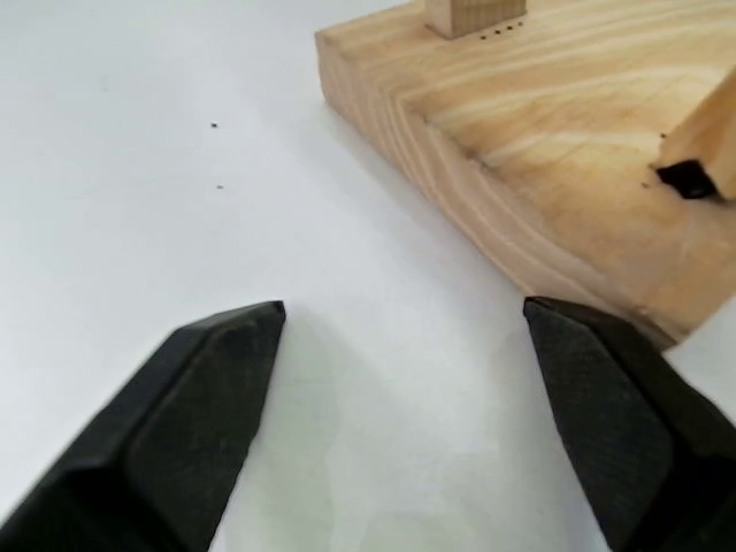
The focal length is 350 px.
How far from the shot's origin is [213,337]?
0.07m

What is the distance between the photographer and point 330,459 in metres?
0.08

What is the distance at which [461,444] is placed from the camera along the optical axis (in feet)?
0.28

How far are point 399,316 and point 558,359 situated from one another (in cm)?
4.5

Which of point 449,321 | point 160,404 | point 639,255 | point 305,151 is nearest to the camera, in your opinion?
point 160,404

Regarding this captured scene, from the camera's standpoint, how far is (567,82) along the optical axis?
112 millimetres

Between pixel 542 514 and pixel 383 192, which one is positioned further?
pixel 383 192

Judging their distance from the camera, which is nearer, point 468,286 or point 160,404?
point 160,404

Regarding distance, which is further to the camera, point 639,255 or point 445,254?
point 445,254

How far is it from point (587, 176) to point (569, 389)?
53mm

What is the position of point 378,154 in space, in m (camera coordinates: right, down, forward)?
(-0.002, -0.057, 0.142)

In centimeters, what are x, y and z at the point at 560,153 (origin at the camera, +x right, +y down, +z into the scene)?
(4.7, -3.7, 9.3)

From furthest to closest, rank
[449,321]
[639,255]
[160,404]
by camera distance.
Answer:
[449,321]
[639,255]
[160,404]

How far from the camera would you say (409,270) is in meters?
0.11

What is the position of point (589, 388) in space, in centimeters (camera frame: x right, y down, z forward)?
(3.9, 1.8, 6.6)

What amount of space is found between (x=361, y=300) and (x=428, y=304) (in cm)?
2.0

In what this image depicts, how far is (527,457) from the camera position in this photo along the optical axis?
0.276ft

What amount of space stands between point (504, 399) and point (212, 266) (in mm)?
97

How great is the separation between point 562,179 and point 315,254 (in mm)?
75

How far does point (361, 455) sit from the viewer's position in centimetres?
8.5

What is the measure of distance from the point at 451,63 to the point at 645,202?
0.264 feet

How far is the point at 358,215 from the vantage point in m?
0.12

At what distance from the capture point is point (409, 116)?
0.362 ft
